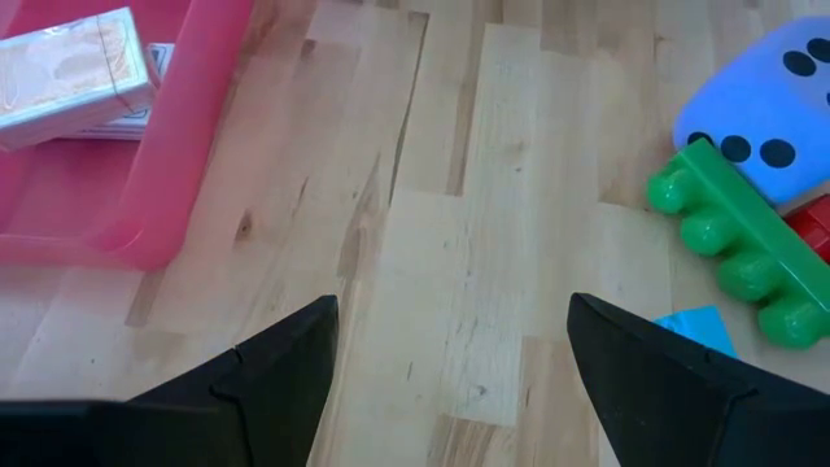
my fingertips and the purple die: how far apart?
Looks like 22.4 centimetres.

